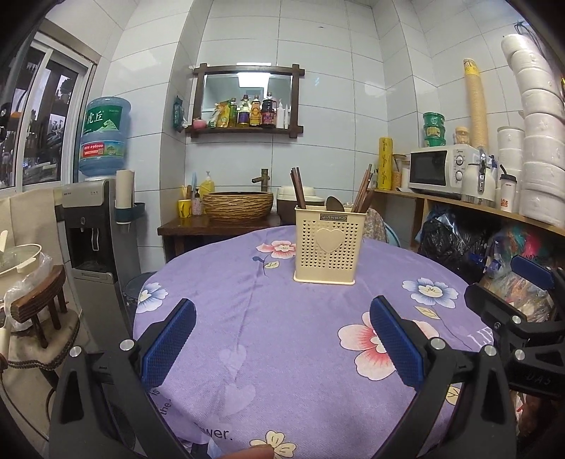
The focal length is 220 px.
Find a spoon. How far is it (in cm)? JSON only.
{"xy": [333, 203], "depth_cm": 45.2}
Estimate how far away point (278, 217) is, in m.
1.225
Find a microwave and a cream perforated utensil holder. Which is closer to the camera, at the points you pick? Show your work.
Microwave: at (443, 168), depth ~ 82.3 cm
Cream perforated utensil holder: at (327, 252), depth ~ 42.8 cm
Compare the depths: 42.8 < 82.3
Closer to the camera: cream perforated utensil holder
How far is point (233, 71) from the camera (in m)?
1.141
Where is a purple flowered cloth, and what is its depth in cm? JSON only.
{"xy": [268, 335], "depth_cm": 28.4}
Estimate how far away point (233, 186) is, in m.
1.386
